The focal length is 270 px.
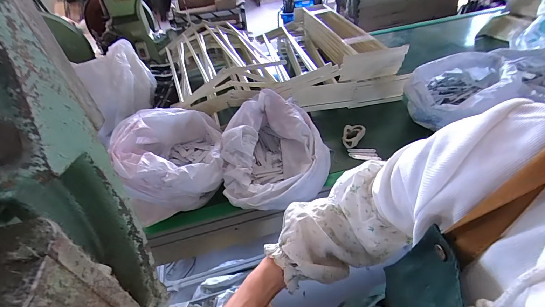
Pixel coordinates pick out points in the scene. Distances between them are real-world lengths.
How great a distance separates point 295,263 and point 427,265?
0.585ft

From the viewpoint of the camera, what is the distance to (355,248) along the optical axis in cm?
40.6

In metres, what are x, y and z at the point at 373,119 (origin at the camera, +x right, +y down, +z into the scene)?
(0.404, -0.135, 1.065)

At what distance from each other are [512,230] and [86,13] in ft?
7.901

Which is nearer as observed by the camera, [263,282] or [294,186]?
[263,282]

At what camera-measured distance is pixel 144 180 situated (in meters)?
0.673

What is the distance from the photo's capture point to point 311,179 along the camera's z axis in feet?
2.347

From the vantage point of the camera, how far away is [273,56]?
1.502 meters

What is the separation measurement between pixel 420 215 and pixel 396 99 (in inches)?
38.37

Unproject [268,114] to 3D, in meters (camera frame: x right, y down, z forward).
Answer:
(-0.013, -0.132, 0.916)

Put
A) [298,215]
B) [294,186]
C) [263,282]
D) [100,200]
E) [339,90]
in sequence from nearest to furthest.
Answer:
[100,200]
[263,282]
[298,215]
[294,186]
[339,90]

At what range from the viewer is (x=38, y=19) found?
148 mm

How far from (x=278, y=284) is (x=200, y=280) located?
1143mm

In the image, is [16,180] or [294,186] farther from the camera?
[294,186]

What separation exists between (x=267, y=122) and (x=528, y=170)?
80.5cm

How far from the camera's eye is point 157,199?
69.7 cm

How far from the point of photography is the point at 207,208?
2.493ft

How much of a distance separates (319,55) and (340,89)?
59.1cm

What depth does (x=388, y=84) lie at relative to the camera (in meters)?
1.032

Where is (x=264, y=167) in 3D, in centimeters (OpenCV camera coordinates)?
(-2.5, 4.5, 84.9)

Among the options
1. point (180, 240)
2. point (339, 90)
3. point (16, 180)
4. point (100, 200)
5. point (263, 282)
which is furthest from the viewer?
point (339, 90)

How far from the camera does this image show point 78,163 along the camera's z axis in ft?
0.563

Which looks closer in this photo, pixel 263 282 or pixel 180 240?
pixel 263 282
